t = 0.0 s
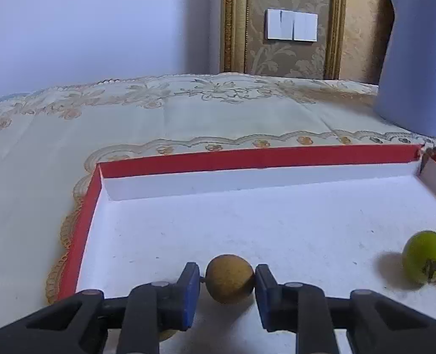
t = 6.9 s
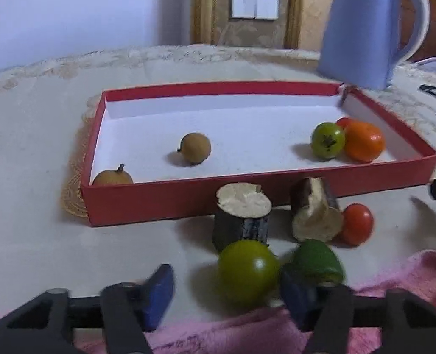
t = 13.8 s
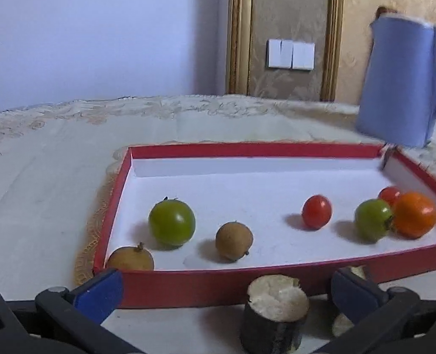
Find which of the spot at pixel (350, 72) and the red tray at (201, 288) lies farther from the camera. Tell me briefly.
The spot at pixel (350, 72), by depth.
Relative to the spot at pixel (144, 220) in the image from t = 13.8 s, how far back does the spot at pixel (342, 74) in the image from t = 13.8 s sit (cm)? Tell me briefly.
Approximately 81.7 cm.
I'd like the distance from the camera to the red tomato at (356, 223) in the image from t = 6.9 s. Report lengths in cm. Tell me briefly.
Close to 19.2 cm.
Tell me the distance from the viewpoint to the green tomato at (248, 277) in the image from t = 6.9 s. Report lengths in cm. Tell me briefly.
Depth: 14.0 cm.
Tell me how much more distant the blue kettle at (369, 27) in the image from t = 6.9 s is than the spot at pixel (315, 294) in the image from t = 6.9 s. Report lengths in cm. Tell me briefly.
37.7 cm farther.
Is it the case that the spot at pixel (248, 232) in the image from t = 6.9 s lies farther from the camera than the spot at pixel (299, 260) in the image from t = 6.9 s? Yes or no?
Yes.
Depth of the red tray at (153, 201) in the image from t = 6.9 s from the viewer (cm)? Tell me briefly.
Close to 20.2 cm.
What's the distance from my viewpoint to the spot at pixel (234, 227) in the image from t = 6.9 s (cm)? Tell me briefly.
Roughly 18.0 cm.
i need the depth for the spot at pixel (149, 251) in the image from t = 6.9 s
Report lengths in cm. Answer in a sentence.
It's about 19.0 cm away.
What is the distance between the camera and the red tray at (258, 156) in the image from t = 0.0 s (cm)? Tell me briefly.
Looks like 25.3 cm.
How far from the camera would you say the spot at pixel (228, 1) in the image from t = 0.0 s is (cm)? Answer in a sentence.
The depth is 74.1 cm.
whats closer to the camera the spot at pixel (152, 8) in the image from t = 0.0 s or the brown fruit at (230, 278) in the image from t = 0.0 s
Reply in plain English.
The brown fruit at (230, 278) in the image from t = 0.0 s.
